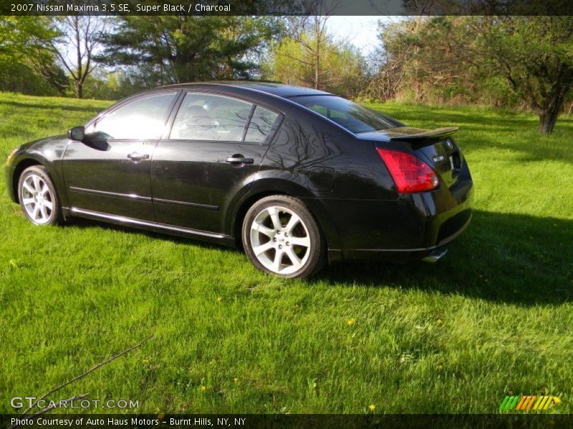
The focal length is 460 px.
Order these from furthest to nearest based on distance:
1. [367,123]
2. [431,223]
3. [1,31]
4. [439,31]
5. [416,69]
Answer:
[416,69]
[1,31]
[439,31]
[367,123]
[431,223]

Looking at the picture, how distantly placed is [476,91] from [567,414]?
88.8 ft

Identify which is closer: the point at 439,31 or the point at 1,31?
the point at 439,31

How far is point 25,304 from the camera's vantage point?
312cm

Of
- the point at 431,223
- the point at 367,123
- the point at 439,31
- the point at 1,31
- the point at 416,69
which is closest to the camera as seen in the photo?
the point at 431,223

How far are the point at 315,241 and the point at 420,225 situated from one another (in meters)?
0.77

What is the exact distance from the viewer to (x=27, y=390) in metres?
2.30

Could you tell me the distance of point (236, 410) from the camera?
2.22 m

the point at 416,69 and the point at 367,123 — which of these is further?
the point at 416,69

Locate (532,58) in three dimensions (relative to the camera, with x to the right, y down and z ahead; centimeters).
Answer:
(691, -439, 1295)

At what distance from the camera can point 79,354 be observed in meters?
2.60

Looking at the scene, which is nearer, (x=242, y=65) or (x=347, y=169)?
(x=347, y=169)

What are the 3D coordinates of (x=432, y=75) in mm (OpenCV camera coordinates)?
(8128, -7730, 25594)

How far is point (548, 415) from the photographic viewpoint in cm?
220

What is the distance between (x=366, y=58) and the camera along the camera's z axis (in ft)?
107

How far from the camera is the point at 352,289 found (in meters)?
3.46

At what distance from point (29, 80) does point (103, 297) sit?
58452 mm

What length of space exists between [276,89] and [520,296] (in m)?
2.58

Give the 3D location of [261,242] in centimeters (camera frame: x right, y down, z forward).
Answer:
(-20, 23, 375)

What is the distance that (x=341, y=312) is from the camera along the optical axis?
10.3 feet

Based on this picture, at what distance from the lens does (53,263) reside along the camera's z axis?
3842mm

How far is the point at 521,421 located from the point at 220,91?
10.6 ft

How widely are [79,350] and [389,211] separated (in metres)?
2.13
